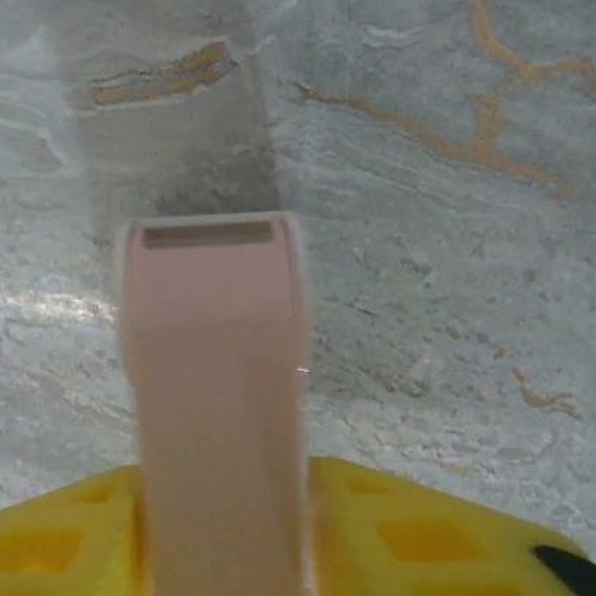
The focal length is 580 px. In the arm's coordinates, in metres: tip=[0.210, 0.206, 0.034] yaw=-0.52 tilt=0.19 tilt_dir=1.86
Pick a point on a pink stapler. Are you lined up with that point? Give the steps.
Pink stapler: at (216, 360)
Going straight down, the gripper lands at: (231, 488)
Offset right in the picture ≈ 0.000 m
Offset up in the picture ≈ 0.029 m
Picture right, in the arm's axes = (cos(yaw), sin(yaw)) = (cos(-0.52), sin(-0.52)) = (0.868, -0.497)
Picture up, in the arm's axes = (-sin(yaw), cos(yaw)) = (0.497, 0.868)
Move = offset right × picture right + offset up × picture up = 0.000 × (0.868, -0.497) + 0.029 × (0.497, 0.868) = (0.014, 0.025) m
New position = tip + move = (0.210, 0.206) + (0.014, 0.025) = (0.224, 0.231) m
Distance to move = √(0.014² + 0.025²) = 0.029 m
Lined up (within 0.02 m)? 0.029 ≥ 0.02, so no
